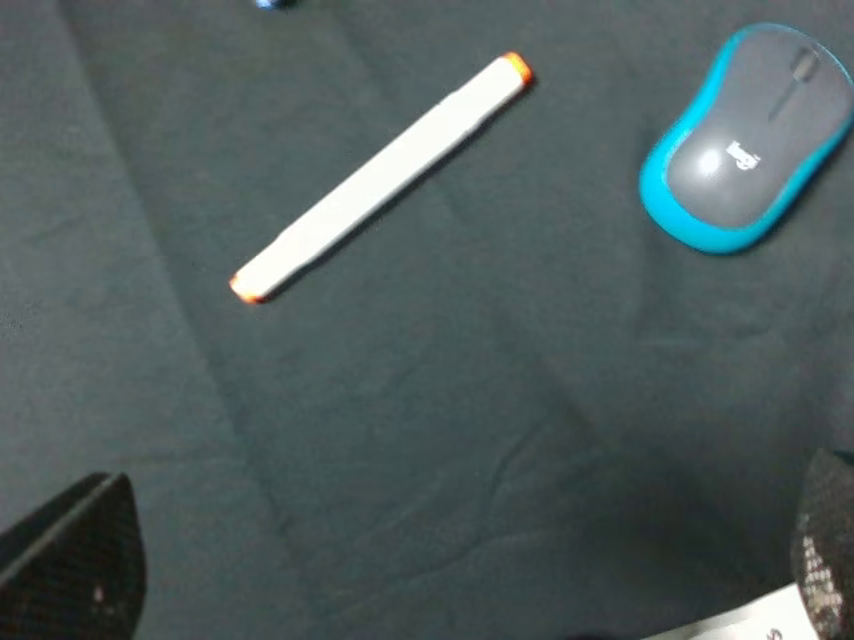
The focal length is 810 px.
1. I need the distance from the fingertips to the mouse at (769, 114). Answer in mm. Roughly is fine. Leave out the unit.
250
